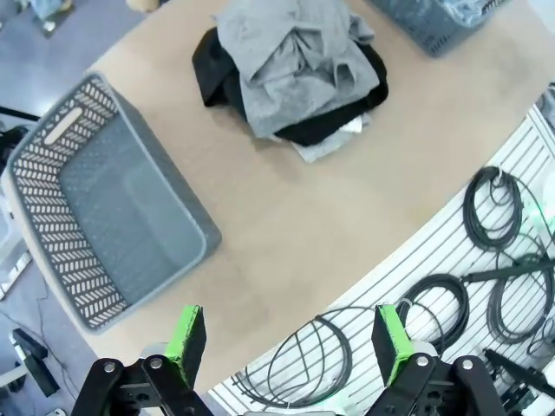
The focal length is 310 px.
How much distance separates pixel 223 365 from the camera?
45.2 cm

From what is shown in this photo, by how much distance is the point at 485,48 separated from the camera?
44.7 cm

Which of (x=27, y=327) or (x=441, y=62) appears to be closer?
(x=441, y=62)

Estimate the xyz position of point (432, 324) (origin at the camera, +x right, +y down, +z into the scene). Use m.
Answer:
(0.329, 0.250, 0.576)

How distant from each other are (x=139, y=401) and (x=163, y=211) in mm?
401

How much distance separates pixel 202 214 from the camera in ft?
1.35

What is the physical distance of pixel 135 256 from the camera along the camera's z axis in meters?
0.46

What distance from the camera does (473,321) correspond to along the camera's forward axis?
0.57 m

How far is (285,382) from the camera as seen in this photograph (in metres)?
0.58

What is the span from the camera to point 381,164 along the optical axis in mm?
452

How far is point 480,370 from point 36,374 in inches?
84.88

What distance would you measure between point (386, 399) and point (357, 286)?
1.756 ft

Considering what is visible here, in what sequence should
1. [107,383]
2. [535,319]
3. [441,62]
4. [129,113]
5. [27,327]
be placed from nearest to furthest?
[107,383], [129,113], [441,62], [535,319], [27,327]

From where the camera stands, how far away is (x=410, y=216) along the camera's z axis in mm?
447

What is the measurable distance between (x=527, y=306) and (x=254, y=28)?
816 mm

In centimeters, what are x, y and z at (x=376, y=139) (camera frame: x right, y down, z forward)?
(15.2, -10.2, 45.4)

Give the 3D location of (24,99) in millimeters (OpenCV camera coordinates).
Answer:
(-1585, -675, 1429)

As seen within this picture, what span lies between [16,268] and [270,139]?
1.81m

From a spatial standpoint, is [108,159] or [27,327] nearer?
[108,159]

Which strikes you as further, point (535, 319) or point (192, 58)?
point (535, 319)

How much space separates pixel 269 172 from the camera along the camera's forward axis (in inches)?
18.12

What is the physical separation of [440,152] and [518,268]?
357 millimetres

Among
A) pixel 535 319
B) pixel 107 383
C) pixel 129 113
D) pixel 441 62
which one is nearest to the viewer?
pixel 107 383
